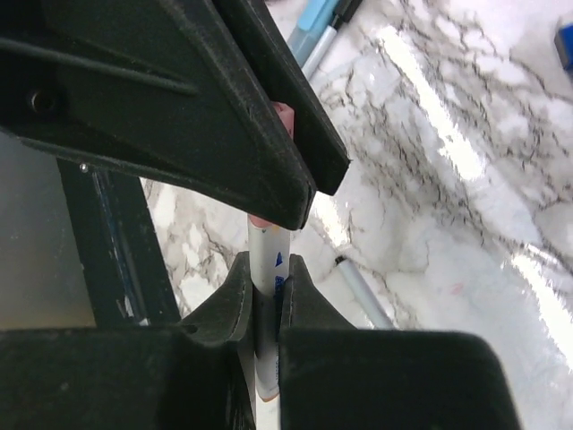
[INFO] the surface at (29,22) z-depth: 7.8 cm
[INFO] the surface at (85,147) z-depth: 8.7 cm
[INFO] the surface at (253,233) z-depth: 9.9 cm
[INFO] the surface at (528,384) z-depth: 21.8 cm
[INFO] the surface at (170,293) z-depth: 35.3 cm
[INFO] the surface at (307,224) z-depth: 29.0 cm
